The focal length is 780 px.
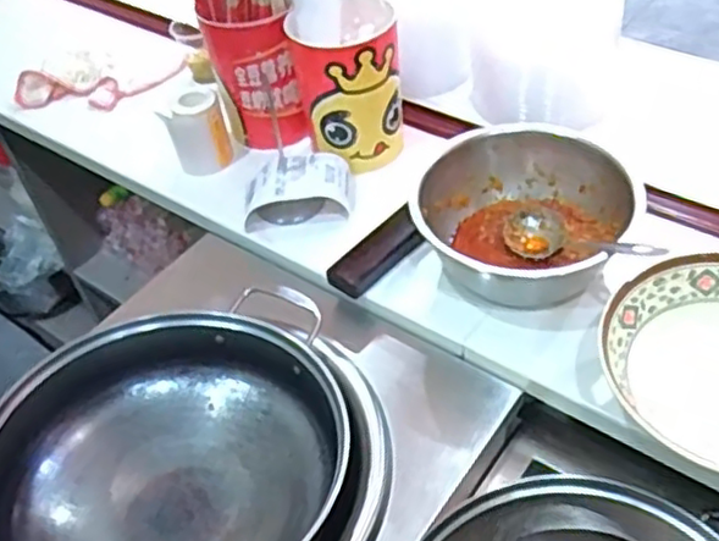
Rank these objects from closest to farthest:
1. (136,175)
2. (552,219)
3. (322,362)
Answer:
(322,362)
(552,219)
(136,175)

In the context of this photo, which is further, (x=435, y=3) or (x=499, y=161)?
(x=435, y=3)

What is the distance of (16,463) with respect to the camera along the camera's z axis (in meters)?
0.687

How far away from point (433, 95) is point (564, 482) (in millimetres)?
562

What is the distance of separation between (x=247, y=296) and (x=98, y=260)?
762 mm

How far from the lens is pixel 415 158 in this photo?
910mm

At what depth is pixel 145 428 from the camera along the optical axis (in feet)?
2.439

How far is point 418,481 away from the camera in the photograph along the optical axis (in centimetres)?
65.1

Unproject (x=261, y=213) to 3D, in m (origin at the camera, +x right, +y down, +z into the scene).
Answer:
(-0.106, -0.063, 0.858)

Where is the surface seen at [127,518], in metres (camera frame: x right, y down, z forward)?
(-0.202, 0.216, 0.697)

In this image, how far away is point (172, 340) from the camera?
2.502 ft

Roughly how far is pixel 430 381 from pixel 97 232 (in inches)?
35.18

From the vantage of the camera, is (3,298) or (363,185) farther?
(3,298)

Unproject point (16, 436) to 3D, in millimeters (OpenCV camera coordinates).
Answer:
(-298, 144, 697)

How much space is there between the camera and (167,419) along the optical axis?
74.9 centimetres

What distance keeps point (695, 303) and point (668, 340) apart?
1.69 inches

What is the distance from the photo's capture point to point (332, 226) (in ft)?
2.794

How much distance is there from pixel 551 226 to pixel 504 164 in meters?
0.083

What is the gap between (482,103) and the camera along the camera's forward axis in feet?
3.177

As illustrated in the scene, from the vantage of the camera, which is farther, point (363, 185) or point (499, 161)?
point (363, 185)

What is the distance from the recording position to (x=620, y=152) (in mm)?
931

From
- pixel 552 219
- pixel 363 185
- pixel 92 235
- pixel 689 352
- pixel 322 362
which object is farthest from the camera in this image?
pixel 92 235

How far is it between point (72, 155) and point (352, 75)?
0.492 meters
